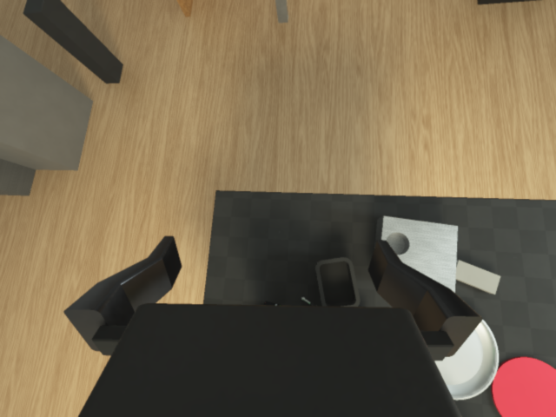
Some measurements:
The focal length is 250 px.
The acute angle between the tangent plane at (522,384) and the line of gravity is 90°.
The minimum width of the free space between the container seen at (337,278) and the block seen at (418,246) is 3 centimeters.
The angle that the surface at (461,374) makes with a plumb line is 90°.
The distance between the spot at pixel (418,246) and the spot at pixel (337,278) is 13 centimeters.
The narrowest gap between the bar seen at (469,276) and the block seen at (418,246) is 1 centimeter.
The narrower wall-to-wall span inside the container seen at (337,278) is 5 centimeters.
